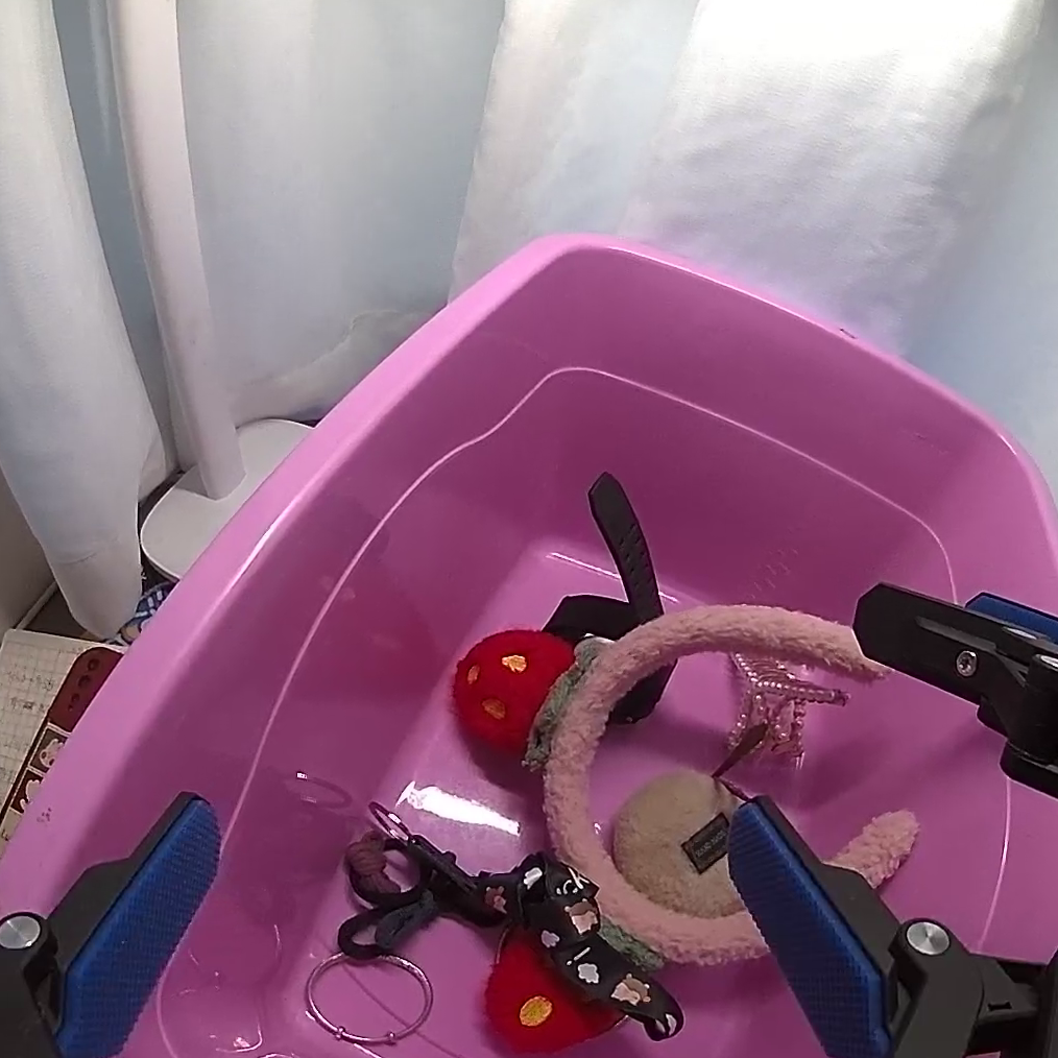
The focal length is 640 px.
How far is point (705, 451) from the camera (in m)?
0.295
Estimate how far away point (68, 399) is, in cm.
21.5
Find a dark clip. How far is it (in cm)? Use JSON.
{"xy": [387, 899], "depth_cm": 25.7}
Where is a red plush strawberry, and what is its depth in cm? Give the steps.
Position in the image: (507, 686)
Opposite edges: (473, 741), (533, 629)
Size in the image = √((533 − 473)² + (741 − 629)²) = 127 px
Actual size ≈ 5.9 cm
Distance from the camera = focal length × actual size / size in the image = 640 × 5.9 / 127 = 29.7 cm
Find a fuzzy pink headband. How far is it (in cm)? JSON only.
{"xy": [585, 759], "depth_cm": 25.5}
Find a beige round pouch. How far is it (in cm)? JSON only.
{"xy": [669, 842], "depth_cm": 25.3}
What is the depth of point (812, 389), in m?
0.246
